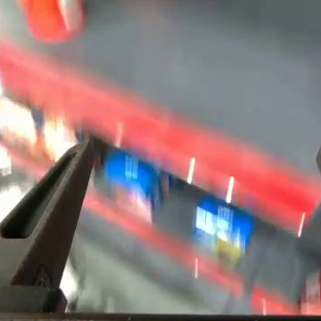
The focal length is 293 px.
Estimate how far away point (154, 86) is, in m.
0.262
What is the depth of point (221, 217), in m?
0.480
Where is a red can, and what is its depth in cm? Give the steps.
Location: (49, 18)
Endpoints: (27, 21), (84, 21)
Apparent size = 84 - 27 = 57 px
True size: about 6.0 cm
Distance from the camera = focal length * true size / apparent size = 293 * 6.0 / 57 = 30.8 cm
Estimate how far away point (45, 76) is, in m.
0.287
